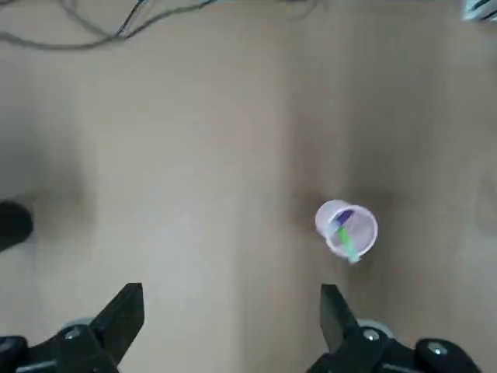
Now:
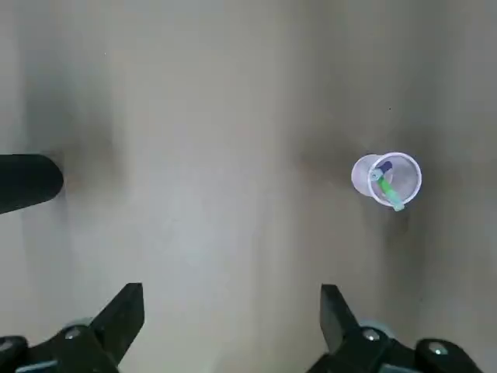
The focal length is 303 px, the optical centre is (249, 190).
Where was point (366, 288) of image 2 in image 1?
hidden
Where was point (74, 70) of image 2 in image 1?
[45, 118]
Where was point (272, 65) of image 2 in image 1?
[238, 116]
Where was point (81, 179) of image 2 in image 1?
[51, 223]
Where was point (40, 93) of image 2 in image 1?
[12, 140]
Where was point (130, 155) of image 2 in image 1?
[100, 200]
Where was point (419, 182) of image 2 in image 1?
[375, 233]
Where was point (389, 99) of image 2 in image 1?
[351, 148]
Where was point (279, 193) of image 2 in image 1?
[245, 237]
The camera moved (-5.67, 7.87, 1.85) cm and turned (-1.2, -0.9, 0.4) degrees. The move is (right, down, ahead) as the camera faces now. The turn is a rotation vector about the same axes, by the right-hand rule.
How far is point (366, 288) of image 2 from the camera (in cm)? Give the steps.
In image 1: hidden, so can't triangulate
Estimated depth ~ 62.3 cm
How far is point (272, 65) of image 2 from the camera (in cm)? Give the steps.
In image 1: (238, 116)
Lens distortion: small
Corrected for the turn = (238, 116) rotated by (1.2, 0.9, -0.4) degrees = (242, 109)
Parallax in y = 109 - 65 = 44 px
Pixels from centre = 109 - 190 = -81 px
Depth = (focal length * move down - pixels from centre * move ahead) / parallax = (303 * 7.87 - (-81) * 1.85) / 44 = (2384.61 - (-149.85)) / 44 = 2534.46 / 44 = 57.6 cm
